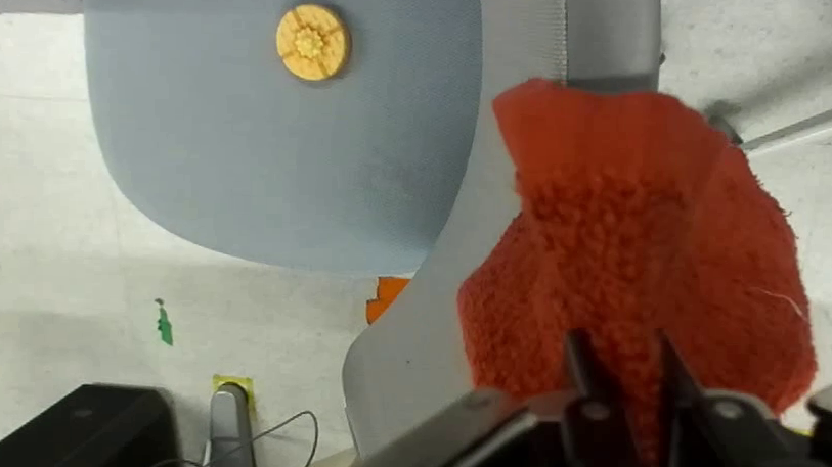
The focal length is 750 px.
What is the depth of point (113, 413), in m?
1.402
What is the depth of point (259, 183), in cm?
80.9
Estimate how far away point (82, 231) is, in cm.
139.2
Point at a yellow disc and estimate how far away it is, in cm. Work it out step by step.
Position in the image: (311, 29)
Endpoints: (312, 4), (312, 80)
Span in the image = 80 - 4 = 76 px
True span ~ 7.1 cm
Distance from the camera = focal length * true span / span in the image = 750 * 7.1 / 76 = 70.1 cm
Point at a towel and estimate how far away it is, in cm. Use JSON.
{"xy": [643, 250], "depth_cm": 16.3}
